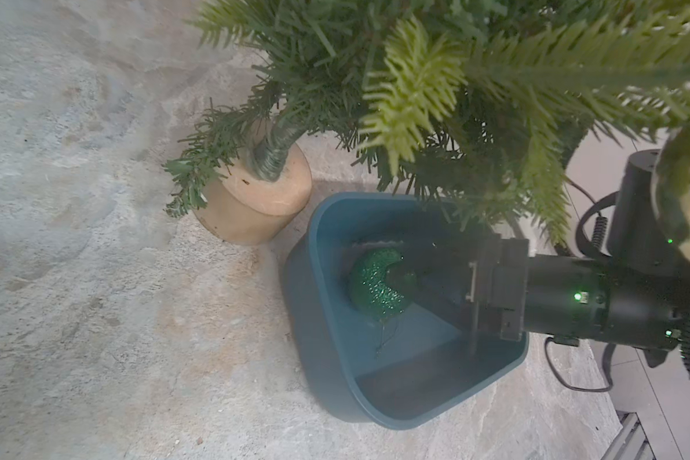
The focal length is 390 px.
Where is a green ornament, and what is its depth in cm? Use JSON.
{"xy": [376, 299], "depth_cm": 31.6}
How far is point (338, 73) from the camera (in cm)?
14.3
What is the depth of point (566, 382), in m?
0.536
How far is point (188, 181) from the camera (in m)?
0.232
